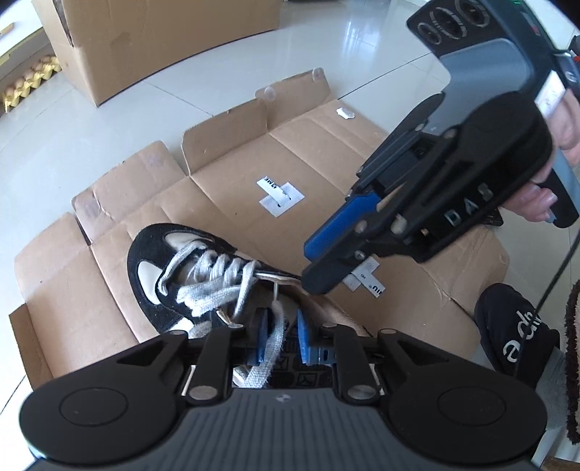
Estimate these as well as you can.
Which is more close to camera, the spot at pixel x=52, y=223 or the spot at pixel x=74, y=349? -> the spot at pixel x=74, y=349
Can you tell me whether the shoe at pixel x=189, y=275 or the spot at pixel x=476, y=108 is closer to the camera? -> the spot at pixel x=476, y=108
How far is the spot at pixel x=475, y=256 from where the picture was taken? -> approximately 29.7 cm
